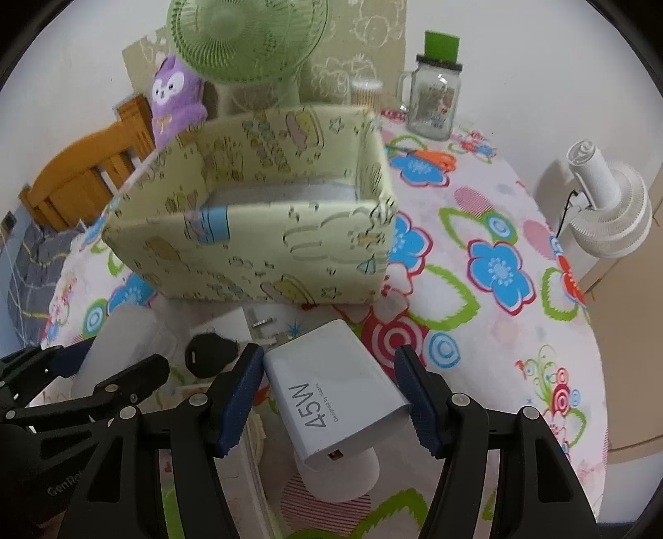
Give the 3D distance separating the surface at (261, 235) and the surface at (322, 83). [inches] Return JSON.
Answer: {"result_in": 17.8}
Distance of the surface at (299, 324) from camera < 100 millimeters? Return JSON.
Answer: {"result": false}
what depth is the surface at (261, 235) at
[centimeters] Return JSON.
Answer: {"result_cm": 12.5}
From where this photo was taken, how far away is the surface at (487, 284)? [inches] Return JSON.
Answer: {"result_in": 7.8}
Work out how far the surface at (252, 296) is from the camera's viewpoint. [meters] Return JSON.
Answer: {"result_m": 0.186}
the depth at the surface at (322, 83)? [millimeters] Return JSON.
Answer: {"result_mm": 387}
